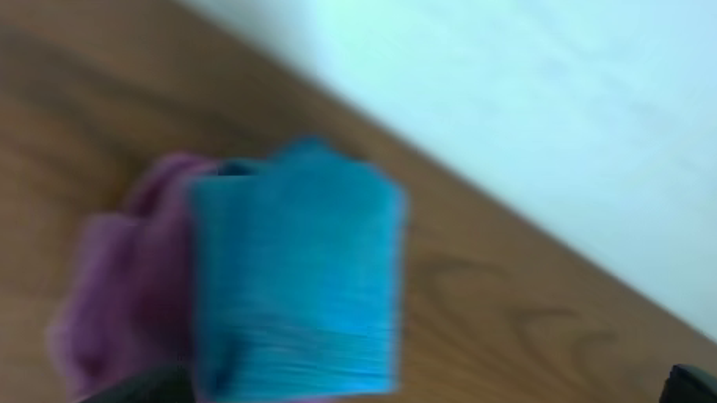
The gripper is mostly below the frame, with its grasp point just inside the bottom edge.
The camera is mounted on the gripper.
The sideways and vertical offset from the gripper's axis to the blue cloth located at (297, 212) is 0.06 meters to the left and 0.04 meters down.
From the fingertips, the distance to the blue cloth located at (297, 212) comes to 0.18 meters.
